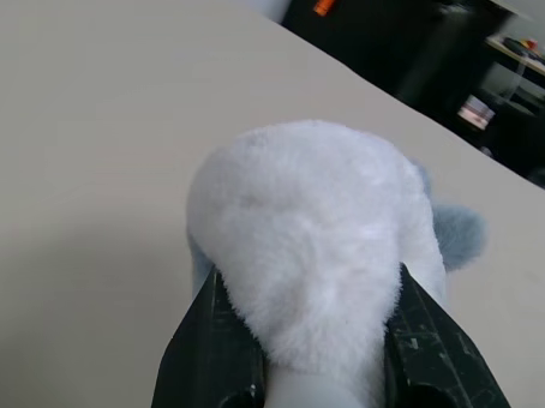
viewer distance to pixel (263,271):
6.8 cm.
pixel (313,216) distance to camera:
7.1 cm.
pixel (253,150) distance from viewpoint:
8.1 cm.
